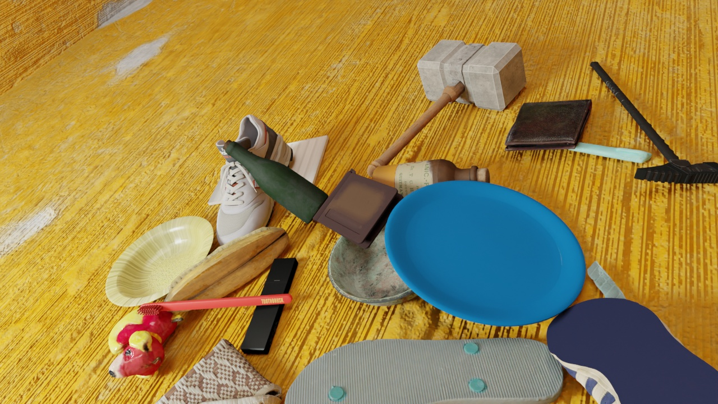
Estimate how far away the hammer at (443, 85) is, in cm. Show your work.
Opposite edges: (371, 162), (524, 86)
Physical size parallel to the image plane ~ 27.6 cm
Apparent size = sqrt((524 - 371)**2 + (162 - 86)**2) = 171 px
Focal length ~ 510 px
Distance from the camera = focal length * physical size / apparent size = 510 * 27.6 / 171 = 82.3 cm
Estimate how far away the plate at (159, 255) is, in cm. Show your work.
Opposite edges: (113, 303), (204, 218)
Physical size parallel to the image plane ~ 19.7 cm
Apparent size = sqrt((204 - 113)**2 + (303 - 218)**2) = 125 px
Distance from the camera = focal length * physical size / apparent size = 510 * 19.7 / 125 = 80.4 cm
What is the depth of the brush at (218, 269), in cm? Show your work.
Opposite edges: (165, 302), (278, 227)
Physical size parallel to the image plane ~ 19.5 cm
Apparent size = sqrt((278 - 165)**2 + (302 - 227)**2) = 136 px
Distance from the camera = focal length * physical size / apparent size = 510 * 19.5 / 136 = 73.1 cm
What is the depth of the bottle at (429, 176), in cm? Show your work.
Opposite edges: (379, 182), (487, 168)
Physical size parallel to the image plane ~ 15.1 cm
Apparent size = sqrt((487 - 379)**2 + (182 - 168)**2) = 109 px
Distance from the camera = focal length * physical size / apparent size = 510 * 15.1 / 109 = 70.7 cm
